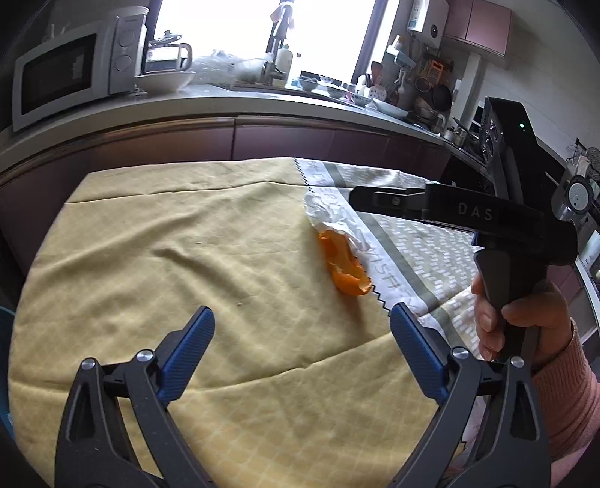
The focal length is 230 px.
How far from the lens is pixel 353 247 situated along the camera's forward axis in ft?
0.699

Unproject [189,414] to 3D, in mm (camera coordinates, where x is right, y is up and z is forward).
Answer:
(-65, -100, 94)

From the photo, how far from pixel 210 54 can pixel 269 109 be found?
1.911 ft

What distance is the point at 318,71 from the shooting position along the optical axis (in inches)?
45.22

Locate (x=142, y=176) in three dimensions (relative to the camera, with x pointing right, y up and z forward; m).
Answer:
(-0.226, 0.095, 0.260)

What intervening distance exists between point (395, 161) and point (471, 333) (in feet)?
3.238

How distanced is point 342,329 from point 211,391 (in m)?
0.108

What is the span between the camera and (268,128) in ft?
1.783

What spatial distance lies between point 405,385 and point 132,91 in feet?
2.680

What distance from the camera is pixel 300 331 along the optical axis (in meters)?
0.162

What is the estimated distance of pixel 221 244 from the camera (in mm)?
205

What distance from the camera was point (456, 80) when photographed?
1278 mm

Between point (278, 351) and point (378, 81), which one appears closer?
point (278, 351)

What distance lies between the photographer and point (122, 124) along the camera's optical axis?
0.310m

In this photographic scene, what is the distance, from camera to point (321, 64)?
3.680 ft

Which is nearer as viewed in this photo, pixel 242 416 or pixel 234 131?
pixel 242 416

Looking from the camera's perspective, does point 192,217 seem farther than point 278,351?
Yes

